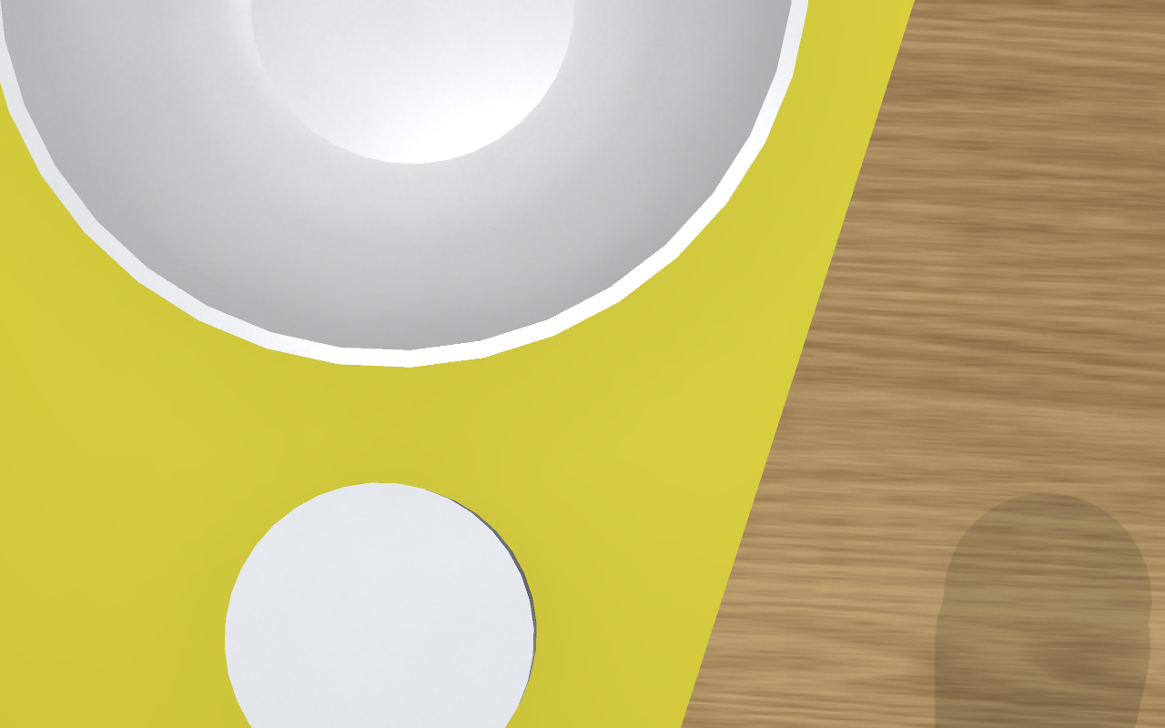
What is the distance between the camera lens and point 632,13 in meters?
0.441

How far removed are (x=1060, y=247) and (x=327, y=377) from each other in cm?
56.8

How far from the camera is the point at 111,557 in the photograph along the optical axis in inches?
17.30

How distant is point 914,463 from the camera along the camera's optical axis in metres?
0.942

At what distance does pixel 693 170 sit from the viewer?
0.414 metres

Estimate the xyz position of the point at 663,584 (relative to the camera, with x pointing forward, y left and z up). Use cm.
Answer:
(43.8, -1.6, -4.3)

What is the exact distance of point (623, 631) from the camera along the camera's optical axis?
1.436 feet

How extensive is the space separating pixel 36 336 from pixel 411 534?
0.087 m

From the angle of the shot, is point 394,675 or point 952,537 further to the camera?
point 952,537

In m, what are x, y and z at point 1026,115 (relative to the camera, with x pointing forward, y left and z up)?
(0.954, -0.187, 0.105)

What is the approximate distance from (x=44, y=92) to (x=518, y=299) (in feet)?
0.309

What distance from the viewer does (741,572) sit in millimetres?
939

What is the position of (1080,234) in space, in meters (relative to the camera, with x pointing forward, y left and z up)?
(0.950, -0.209, 0.055)

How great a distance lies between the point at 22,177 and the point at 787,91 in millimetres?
152

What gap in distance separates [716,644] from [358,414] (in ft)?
1.694

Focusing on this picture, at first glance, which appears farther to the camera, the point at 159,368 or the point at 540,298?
the point at 159,368

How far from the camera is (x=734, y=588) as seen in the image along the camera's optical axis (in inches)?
36.95

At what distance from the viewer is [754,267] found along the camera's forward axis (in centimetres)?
44.3

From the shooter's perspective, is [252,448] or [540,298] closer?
[540,298]

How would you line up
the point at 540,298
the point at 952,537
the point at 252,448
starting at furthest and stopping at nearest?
the point at 952,537
the point at 252,448
the point at 540,298

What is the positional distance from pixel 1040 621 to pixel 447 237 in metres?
0.563

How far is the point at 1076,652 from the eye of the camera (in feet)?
3.069

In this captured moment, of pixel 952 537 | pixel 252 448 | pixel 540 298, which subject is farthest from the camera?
pixel 952 537
